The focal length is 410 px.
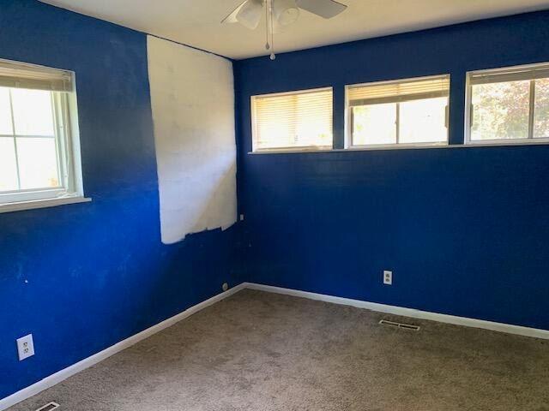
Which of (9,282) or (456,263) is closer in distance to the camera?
(9,282)

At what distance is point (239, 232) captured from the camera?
4258 mm

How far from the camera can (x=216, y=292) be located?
13.0 ft

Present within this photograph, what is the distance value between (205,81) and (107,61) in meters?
1.04

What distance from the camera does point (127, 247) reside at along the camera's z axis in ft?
9.92

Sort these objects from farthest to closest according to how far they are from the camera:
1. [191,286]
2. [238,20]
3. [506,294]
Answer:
[191,286] > [506,294] > [238,20]

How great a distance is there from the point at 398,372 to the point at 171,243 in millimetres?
1995

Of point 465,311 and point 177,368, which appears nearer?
point 177,368

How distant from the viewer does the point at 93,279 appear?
2.78 meters

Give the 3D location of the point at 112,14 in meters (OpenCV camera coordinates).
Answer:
(-1.06, -1.25, 2.67)

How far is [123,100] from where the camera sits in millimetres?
2938

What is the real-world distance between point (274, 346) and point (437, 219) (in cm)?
163

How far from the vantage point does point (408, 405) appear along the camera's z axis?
2.24 metres

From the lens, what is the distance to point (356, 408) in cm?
223

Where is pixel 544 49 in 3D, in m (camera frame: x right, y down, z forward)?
(1.86, -1.08, 2.81)

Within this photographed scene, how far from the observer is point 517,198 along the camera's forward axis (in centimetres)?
299

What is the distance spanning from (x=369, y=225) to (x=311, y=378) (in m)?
1.51

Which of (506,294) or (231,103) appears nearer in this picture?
(506,294)

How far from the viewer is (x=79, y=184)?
8.87 ft

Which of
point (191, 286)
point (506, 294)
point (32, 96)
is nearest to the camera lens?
point (32, 96)

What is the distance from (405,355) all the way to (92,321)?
2.15m

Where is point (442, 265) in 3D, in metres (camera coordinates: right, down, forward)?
(1.36, 0.49, 3.31)

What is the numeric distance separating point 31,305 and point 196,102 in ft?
6.78
